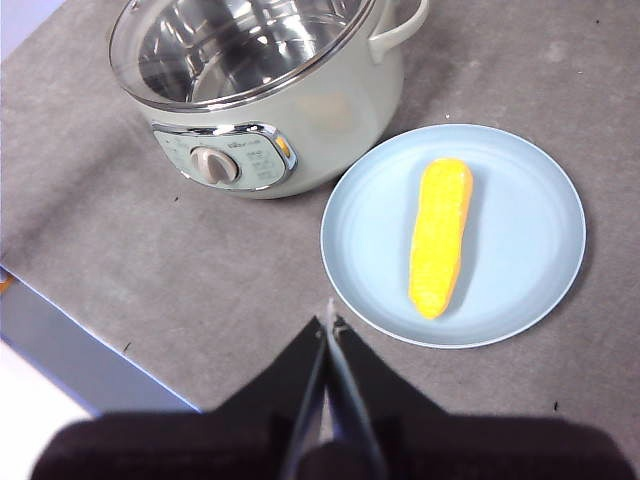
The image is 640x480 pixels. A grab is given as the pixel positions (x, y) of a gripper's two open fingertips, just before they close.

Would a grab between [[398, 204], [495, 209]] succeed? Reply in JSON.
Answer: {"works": true}

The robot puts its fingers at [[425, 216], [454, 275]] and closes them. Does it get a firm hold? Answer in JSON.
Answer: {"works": false, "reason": "too_narrow"}

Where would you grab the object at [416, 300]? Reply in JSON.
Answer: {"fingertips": [[402, 241], [477, 247]]}

